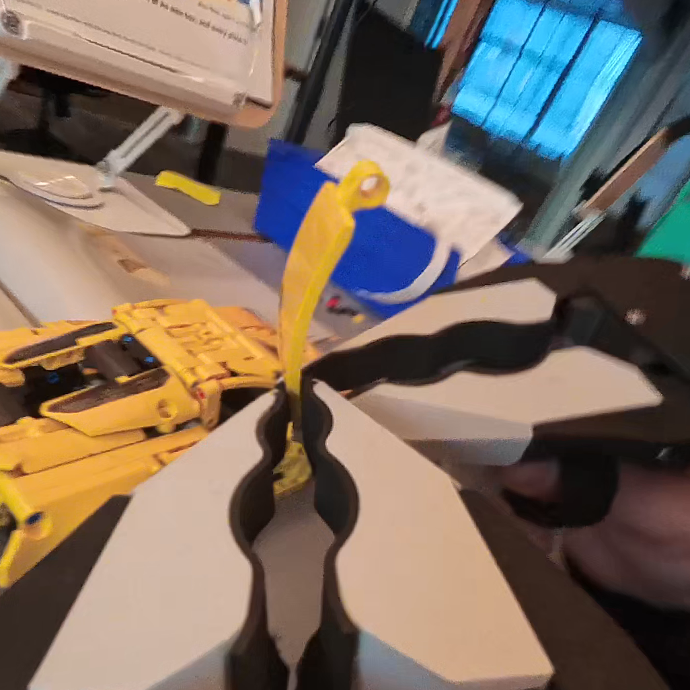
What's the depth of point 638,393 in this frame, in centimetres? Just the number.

15.9

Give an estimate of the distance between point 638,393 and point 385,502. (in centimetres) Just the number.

10.2

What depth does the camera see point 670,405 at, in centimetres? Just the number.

15.6

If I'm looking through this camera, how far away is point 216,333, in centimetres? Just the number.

26.8

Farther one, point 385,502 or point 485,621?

point 385,502

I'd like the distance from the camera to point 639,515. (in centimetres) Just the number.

18.7

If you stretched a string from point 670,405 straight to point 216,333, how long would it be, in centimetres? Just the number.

19.1

